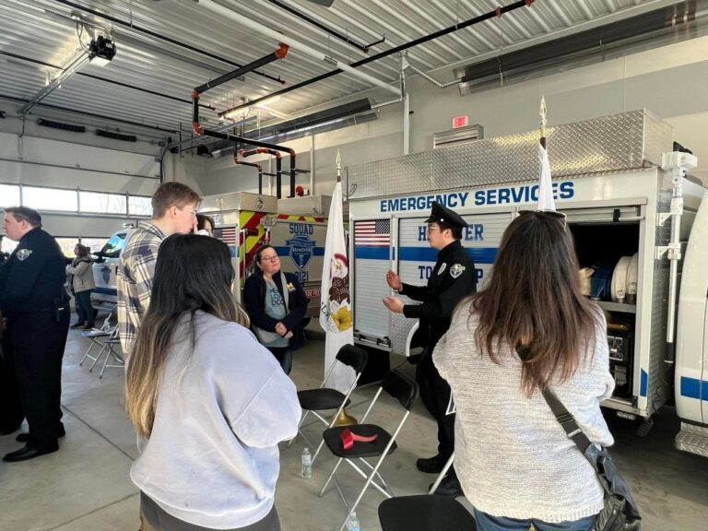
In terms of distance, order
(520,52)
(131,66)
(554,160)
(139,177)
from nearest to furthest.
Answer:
(554,160)
(520,52)
(131,66)
(139,177)

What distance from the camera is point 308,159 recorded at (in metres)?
8.87

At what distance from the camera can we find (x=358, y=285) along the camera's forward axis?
473cm

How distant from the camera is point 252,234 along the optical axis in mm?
6453

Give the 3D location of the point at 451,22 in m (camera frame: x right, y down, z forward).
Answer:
(1.20, -3.01, 5.23)

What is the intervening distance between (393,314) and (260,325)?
142 cm

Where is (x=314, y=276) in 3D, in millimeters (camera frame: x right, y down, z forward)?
(-664, 180, 7164)

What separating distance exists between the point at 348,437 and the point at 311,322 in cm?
602

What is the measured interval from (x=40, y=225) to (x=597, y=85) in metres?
6.02

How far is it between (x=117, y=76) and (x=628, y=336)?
8077mm

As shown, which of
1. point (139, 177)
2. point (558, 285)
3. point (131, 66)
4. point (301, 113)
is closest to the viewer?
point (558, 285)

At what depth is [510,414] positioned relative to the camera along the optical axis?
3.64 ft

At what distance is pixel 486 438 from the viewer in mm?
1161

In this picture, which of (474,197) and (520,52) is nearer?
(474,197)

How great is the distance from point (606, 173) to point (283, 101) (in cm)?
662

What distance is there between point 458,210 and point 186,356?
3062 millimetres

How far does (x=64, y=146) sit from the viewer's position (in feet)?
30.8

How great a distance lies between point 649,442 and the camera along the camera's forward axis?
3.55 meters

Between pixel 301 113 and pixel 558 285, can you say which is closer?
pixel 558 285

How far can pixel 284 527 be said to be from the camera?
2426 mm

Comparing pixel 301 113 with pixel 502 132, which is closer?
pixel 502 132

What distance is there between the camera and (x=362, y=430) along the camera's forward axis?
260 centimetres

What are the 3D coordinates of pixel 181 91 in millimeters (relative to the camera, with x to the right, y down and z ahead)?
(-3172, -3189, 7758)
